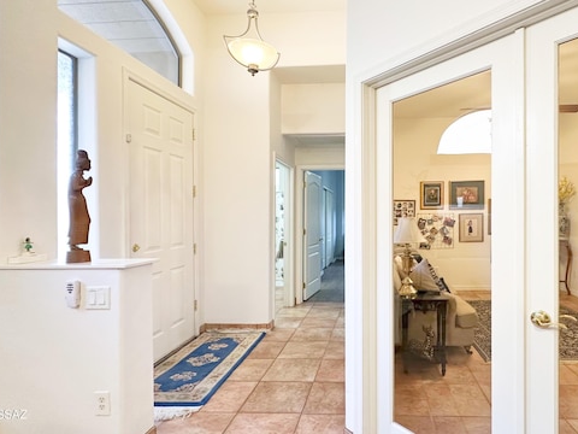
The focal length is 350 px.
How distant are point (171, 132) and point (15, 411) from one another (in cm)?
250

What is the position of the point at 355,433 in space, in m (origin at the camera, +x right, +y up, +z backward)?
(0.39, -1.25, -2.01)

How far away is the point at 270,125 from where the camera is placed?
423cm

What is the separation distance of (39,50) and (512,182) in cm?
269

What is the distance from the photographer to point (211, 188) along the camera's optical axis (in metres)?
4.31

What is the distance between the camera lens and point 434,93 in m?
1.71

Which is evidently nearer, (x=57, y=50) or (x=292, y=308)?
(x=57, y=50)

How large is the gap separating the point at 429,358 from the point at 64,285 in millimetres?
1990

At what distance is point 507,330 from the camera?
4.54 feet

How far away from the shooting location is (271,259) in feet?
14.3

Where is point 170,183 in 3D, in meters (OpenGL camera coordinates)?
(-1.15, 0.33, -3.62)

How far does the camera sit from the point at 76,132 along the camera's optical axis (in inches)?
109

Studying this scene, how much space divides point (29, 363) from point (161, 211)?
1701 mm

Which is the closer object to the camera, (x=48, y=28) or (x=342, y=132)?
(x=48, y=28)

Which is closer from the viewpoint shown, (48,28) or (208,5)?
(48,28)

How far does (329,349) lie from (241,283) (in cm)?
131

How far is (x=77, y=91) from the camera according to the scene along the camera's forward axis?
2.76 metres

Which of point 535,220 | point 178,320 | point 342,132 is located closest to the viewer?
point 535,220

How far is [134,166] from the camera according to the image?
3.14 meters

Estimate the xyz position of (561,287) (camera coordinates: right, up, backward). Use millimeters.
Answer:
(1044, -270, -1247)

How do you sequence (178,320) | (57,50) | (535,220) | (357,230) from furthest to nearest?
1. (178,320)
2. (57,50)
3. (357,230)
4. (535,220)

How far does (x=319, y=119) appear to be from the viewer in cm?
469

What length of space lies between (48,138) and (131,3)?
1.78 meters
